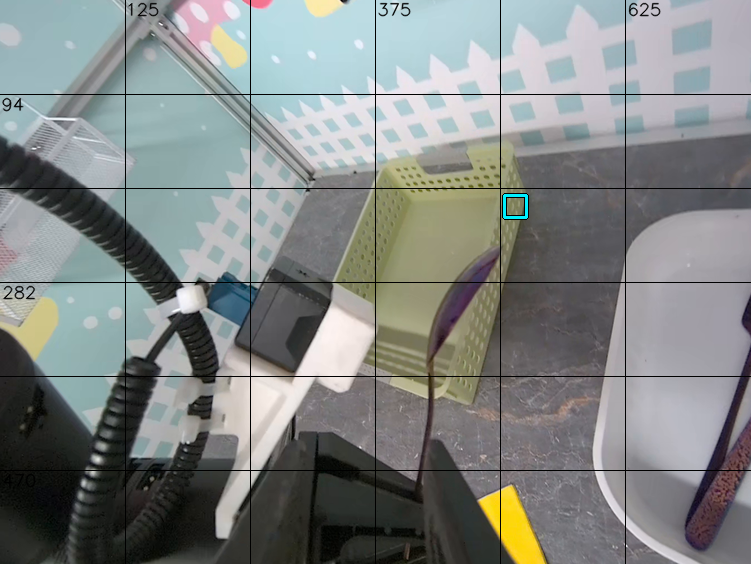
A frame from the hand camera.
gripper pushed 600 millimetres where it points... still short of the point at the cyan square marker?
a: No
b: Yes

a: No

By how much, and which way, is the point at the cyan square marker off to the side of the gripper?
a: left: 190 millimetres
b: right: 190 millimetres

b: right: 190 millimetres

